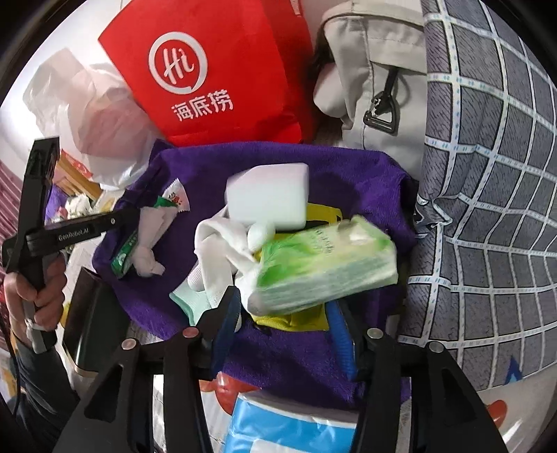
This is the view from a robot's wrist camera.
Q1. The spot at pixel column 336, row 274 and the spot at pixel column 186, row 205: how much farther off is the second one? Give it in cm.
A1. 14.2 cm

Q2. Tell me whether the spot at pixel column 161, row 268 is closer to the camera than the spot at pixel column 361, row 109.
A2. no

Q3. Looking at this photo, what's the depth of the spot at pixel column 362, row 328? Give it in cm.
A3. 7.8 cm

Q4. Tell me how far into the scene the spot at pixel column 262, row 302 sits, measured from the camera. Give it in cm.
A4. 11.1 cm

